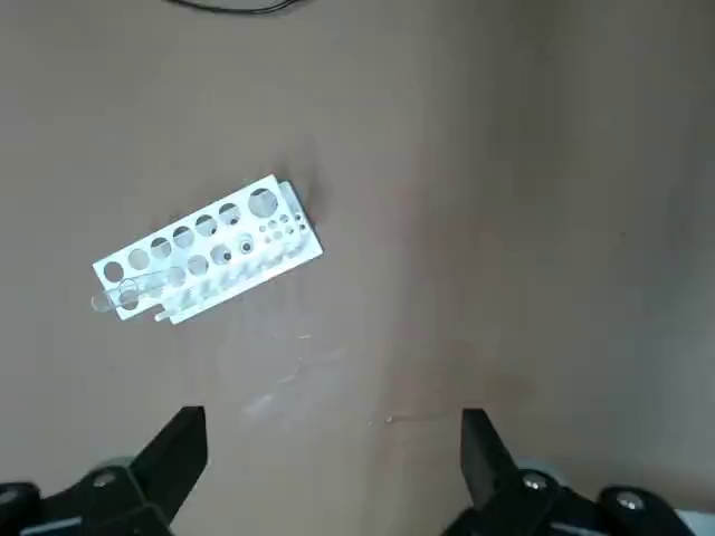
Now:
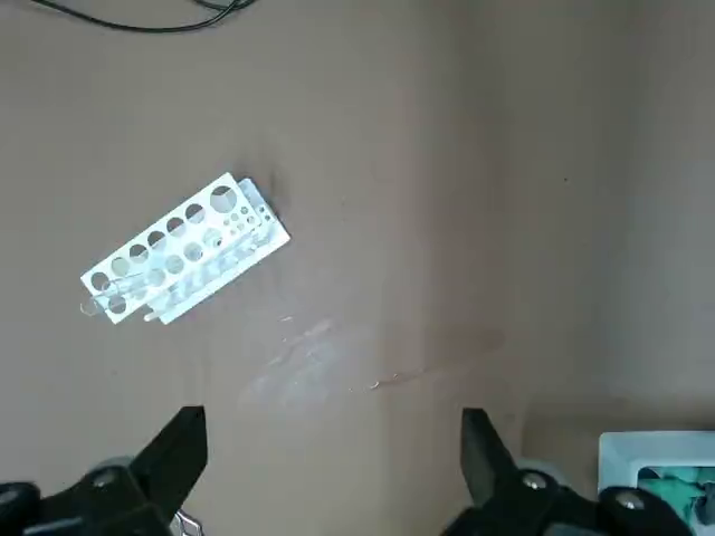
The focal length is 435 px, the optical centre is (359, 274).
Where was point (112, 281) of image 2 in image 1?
[129, 277]
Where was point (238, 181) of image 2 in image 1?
[279, 185]
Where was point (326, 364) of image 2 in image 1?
[339, 391]
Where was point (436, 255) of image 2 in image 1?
[474, 292]
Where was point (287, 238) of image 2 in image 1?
[319, 251]
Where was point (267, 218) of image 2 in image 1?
[302, 227]
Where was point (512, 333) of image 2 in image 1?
[541, 386]
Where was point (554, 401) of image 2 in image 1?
[574, 464]
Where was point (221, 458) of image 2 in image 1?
[211, 474]
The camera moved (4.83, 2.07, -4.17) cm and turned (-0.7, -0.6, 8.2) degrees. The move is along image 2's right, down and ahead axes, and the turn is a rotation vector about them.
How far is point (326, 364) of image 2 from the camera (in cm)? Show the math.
In image 1: (339, 391)
Lens distortion: small
With the camera's turn undone = (339, 391) rotated by (0.7, 0.6, -8.2) degrees = (360, 387)
Parallax in x = 360 − 326 = 34 px
Pixels from centre = 360 − 359 = 1 px
Depth = (focal length × move right − pixels from centre × move ahead) ÷ parallax = (435 × 4.83 − 1 × (-4.17)) ÷ 34 = (2101.05 − (-4.17)) ÷ 34 = 2105.22 ÷ 34 = 61.9 cm
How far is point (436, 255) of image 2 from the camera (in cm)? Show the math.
In image 1: (474, 292)
Lens distortion: small
With the camera's turn undone = (474, 292) rotated by (0.7, 0.6, -8.2) degrees = (480, 270)
Parallax in x = 480 − 436 = 44 px
Pixels from centre = 480 − 359 = 121 px
Depth = (focal length × move right − pixels from centre × move ahead) ÷ parallax = (435 × 4.83 − 121 × (-4.17)) ÷ 44 = (2101.05 − (-504.57)) ÷ 44 = 2605.62 ÷ 44 = 59.2 cm
